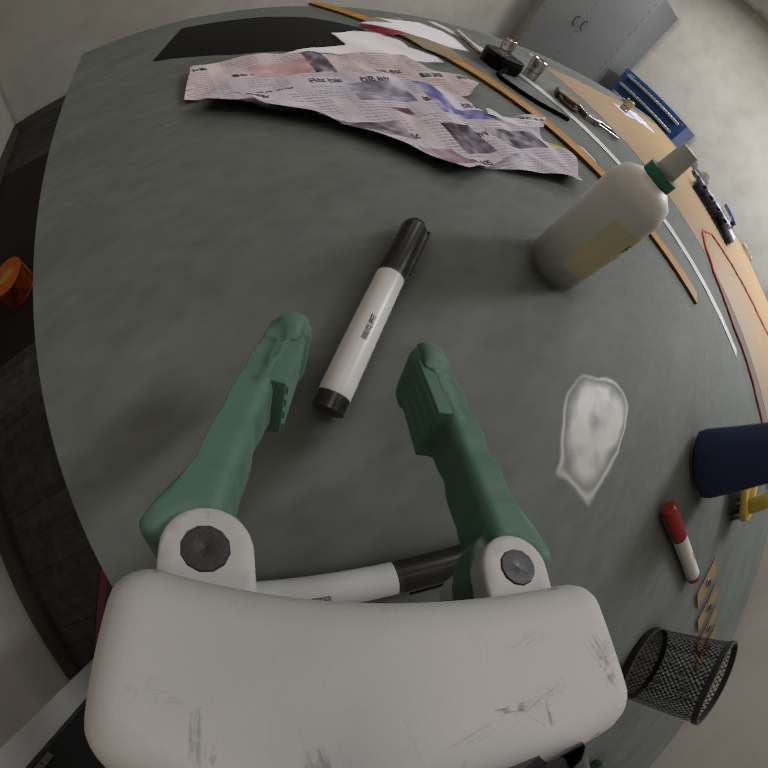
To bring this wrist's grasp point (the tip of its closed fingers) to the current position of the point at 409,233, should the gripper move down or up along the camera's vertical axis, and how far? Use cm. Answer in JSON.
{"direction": "up", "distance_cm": 8.2}

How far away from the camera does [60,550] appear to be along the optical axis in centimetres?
59.9

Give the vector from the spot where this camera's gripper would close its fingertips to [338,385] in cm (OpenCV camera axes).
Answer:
(-1.0, 1.0, 1.9)

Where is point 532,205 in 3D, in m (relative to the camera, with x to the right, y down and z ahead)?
(0.143, -0.172, 0.268)

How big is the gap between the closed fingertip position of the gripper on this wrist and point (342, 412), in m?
0.03

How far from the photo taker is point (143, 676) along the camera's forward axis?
20 mm

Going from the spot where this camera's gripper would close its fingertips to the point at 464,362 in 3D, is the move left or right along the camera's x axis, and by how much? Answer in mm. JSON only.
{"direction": "right", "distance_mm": 60}

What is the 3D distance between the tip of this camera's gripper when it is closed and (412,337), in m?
0.07

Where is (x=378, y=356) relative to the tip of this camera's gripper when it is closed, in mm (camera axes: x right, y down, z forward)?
(8, -6, 47)

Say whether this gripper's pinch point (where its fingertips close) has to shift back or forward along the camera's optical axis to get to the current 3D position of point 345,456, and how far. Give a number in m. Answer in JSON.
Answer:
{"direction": "forward", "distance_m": 0.028}

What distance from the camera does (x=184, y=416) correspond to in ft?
0.48

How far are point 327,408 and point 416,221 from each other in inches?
5.11

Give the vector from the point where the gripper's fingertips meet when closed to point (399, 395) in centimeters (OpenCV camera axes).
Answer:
(1.8, 1.4, 0.4)

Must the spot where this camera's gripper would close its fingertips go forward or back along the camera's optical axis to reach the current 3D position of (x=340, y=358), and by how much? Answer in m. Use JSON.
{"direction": "forward", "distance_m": 0.025}

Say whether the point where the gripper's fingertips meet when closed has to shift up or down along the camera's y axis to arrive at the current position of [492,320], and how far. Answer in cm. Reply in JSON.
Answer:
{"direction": "up", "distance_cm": 3.3}

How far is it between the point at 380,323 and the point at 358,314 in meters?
0.01

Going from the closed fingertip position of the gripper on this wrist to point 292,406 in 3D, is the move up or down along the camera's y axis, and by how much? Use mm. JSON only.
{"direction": "down", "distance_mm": 21}

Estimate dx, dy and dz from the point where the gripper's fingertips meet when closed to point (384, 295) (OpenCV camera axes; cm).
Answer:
(1.2, -3.8, 3.9)

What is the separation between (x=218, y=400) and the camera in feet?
0.50

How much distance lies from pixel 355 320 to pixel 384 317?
16 mm
